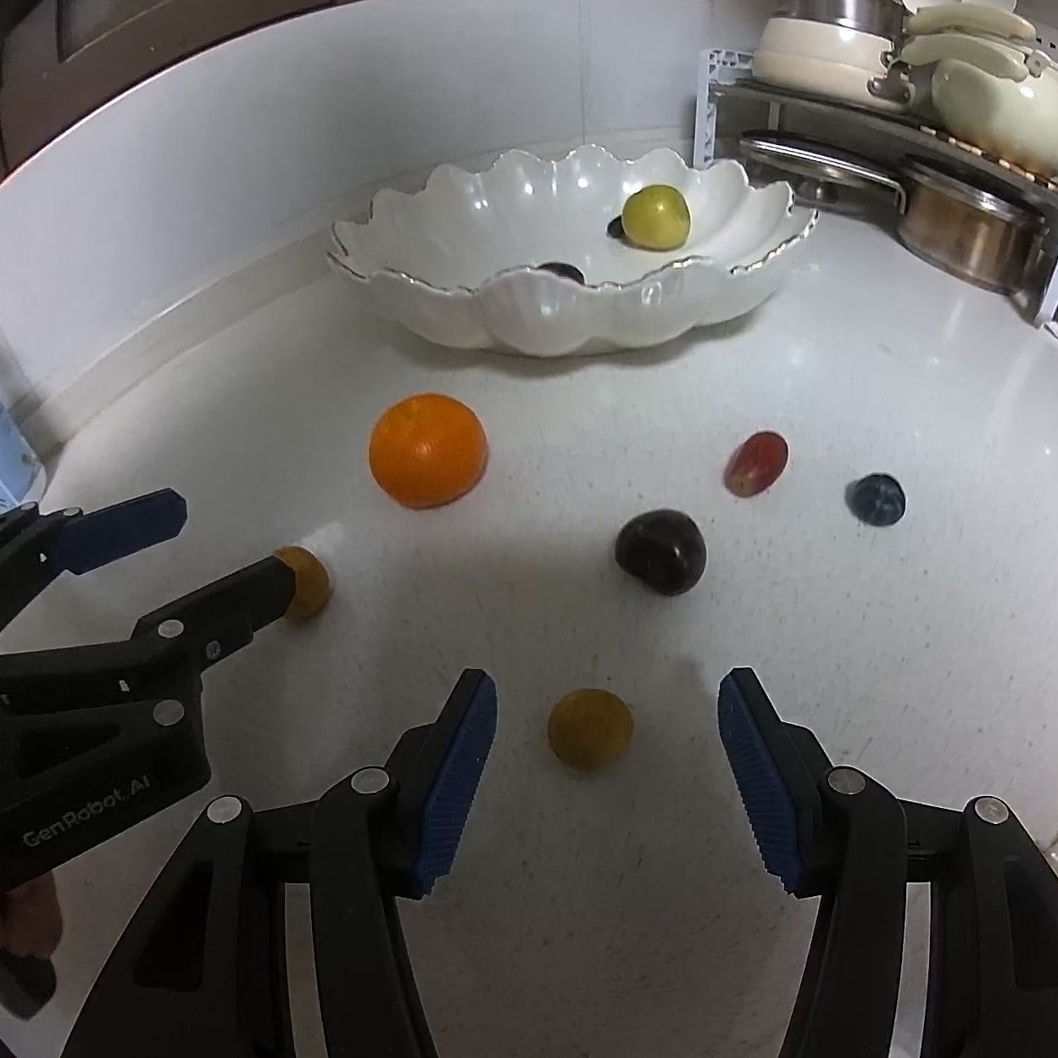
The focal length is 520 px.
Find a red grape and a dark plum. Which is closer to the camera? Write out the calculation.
Red grape: pixel (755, 463), depth ≈ 19.0 cm
Dark plum: pixel (660, 550), depth ≈ 15.8 cm
Depths: 15.8 < 19.0
Answer: dark plum
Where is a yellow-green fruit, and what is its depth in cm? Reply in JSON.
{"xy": [656, 217], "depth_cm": 29.9}
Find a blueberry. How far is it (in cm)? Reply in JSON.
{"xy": [877, 499], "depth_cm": 18.2}
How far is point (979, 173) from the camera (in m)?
0.296
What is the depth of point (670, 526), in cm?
16.1
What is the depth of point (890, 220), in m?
0.452
